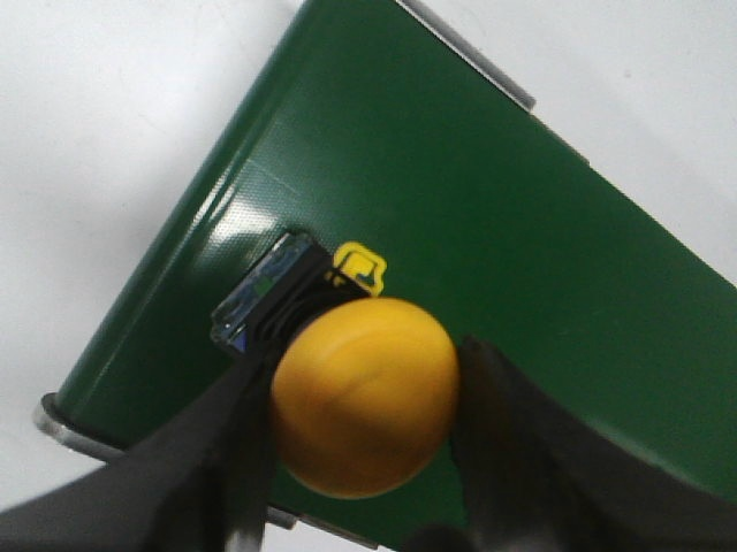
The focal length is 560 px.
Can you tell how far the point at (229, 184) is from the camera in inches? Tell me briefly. Depth: 6.3 in.
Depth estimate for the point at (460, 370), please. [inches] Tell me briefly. Around 4.8 in.
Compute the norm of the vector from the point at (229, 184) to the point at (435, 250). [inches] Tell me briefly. Close to 2.7 in.
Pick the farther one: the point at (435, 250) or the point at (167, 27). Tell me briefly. It's the point at (167, 27).
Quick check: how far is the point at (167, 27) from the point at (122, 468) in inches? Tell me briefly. Straight line: 7.3 in.
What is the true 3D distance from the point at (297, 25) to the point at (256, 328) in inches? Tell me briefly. About 3.5 in.
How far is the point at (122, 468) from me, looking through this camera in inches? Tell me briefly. Looks like 2.9 in.
